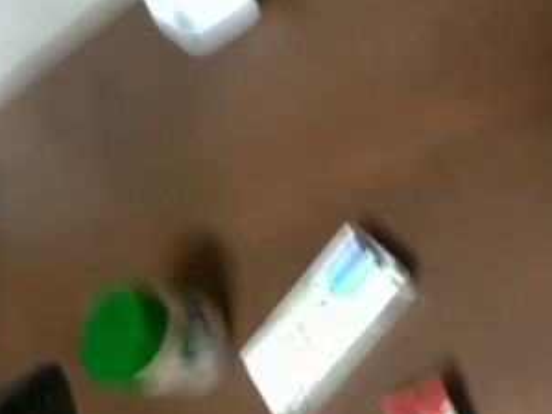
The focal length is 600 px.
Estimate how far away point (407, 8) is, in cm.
44.7
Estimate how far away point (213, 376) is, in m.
0.448
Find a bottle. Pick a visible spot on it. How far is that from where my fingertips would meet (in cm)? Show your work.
Where the fingertips would meet: at (359, 398), depth ≈ 9.5 cm
Bottle: at (154, 329), depth ≈ 39.3 cm
Forward = object depth - fingertip depth = 39.3 - 9.5 = 29.8 cm
Right of the fingertips ≈ -13.5 cm
Down from the fingertips ≈ 6.5 cm
Straight-line distance = √(forward² + right² + down²) = √(29.8² + (-13.5)² + 6.5²) = 33.4 cm
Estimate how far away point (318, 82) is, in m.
0.473
